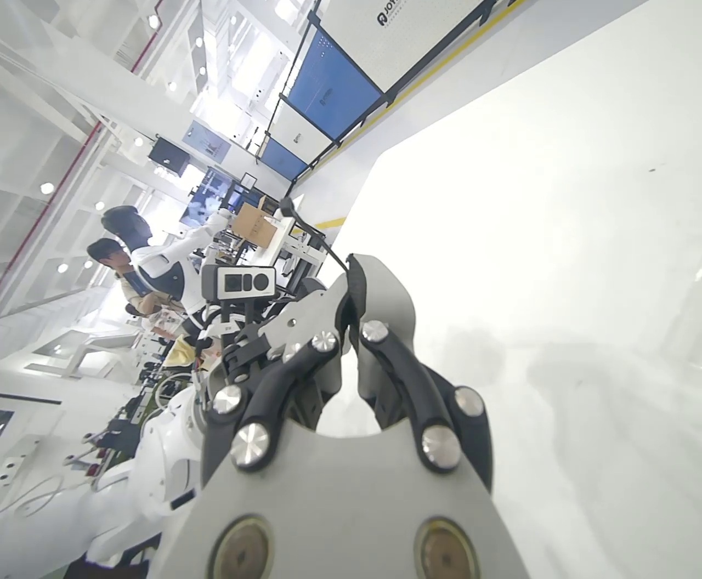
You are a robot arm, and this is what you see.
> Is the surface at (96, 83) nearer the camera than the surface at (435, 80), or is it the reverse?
The surface at (435, 80).
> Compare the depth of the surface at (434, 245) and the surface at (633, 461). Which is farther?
The surface at (434, 245).
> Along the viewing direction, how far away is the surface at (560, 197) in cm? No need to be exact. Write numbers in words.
Twenty-five centimetres.
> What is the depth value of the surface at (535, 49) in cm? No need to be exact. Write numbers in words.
One hundred thirty-two centimetres.
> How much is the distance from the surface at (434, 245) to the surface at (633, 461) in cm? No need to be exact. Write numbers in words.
Twenty-seven centimetres.
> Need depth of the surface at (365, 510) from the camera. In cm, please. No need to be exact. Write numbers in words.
Five centimetres.
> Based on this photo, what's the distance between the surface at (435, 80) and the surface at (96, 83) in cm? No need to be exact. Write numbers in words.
Four hundred thirty-two centimetres.
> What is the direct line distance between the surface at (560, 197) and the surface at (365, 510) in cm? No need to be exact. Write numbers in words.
Thirty-one centimetres.
